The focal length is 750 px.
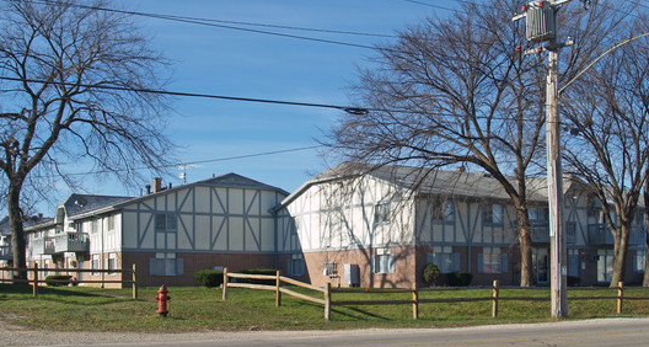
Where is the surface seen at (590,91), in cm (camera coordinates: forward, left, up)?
(3209, -1148, 353)

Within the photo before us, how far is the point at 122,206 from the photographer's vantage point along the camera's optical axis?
4553 centimetres

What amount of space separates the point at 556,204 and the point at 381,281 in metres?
20.5

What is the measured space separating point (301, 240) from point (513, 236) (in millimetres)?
13458

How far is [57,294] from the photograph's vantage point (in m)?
26.6

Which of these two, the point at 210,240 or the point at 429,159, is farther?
the point at 210,240

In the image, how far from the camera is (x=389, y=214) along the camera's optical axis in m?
38.1

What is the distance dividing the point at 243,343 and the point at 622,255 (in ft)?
85.0

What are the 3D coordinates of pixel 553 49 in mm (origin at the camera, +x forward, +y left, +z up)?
(21961, -6766, 3645)

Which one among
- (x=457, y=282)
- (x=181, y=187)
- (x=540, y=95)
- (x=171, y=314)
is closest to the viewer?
(x=171, y=314)

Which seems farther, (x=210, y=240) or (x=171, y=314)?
(x=210, y=240)

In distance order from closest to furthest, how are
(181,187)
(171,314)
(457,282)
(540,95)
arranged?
(171,314) → (540,95) → (457,282) → (181,187)

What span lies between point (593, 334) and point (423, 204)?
78.1 ft

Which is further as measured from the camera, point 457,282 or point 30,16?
point 457,282

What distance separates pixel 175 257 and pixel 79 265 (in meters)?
10.4

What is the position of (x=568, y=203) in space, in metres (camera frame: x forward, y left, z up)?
(47.04, -15.42, -1.91)

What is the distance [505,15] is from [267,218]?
83.5 feet

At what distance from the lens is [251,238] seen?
50.3 meters

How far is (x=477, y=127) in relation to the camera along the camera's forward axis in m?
32.3

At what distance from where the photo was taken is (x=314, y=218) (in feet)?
154

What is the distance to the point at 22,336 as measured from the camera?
15519 millimetres

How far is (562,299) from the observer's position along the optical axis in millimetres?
22690

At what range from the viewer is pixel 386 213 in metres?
38.0
